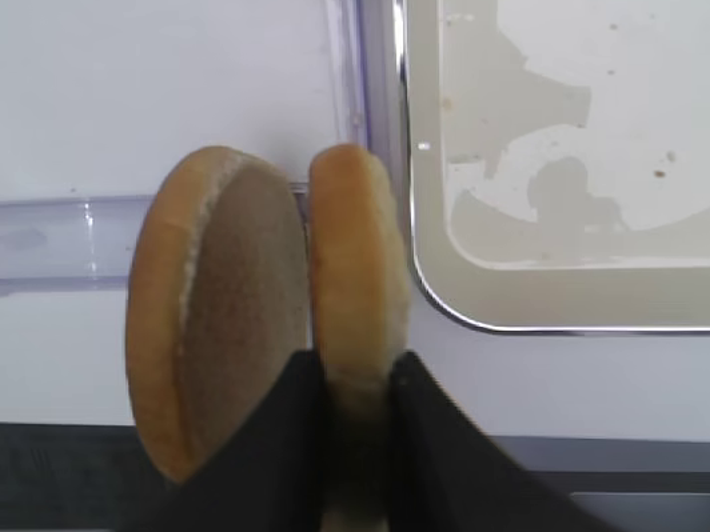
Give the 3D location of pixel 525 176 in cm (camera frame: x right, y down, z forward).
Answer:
(5.3, -2.8, 20.5)

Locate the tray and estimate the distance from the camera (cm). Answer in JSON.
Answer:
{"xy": [483, 308], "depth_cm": 20.8}

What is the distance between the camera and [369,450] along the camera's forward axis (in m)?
0.108

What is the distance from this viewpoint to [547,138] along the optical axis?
0.654 feet

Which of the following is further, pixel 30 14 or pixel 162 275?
pixel 30 14

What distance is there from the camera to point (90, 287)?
0.244 m

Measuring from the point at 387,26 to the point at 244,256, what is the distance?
8.2 cm

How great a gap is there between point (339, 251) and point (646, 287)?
136 mm

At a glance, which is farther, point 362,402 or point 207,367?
point 207,367

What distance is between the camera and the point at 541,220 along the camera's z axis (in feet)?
0.691

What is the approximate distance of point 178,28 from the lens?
19.9 centimetres

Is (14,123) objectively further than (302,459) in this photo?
Yes

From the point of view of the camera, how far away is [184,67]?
20.4cm

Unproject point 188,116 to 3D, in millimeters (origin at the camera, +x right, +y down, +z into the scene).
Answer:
(-54, -48, 211)

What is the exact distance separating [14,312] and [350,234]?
192 millimetres

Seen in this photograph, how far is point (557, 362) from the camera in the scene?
0.766 ft

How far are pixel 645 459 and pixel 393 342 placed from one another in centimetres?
18.2

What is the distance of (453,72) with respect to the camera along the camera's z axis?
0.638ft
